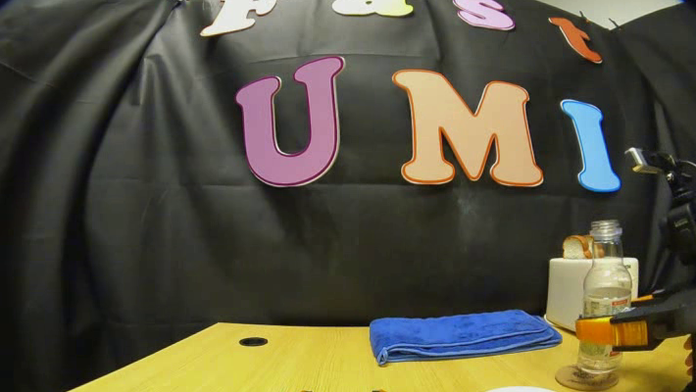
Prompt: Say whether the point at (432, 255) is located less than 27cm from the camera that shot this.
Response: no

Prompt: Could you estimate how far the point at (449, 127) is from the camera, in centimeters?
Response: 66.0cm

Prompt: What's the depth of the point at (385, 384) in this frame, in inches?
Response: 12.4in

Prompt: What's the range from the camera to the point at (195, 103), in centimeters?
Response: 68.6cm

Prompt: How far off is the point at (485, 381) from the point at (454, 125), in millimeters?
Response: 571mm

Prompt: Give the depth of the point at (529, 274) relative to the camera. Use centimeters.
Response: 59.2cm

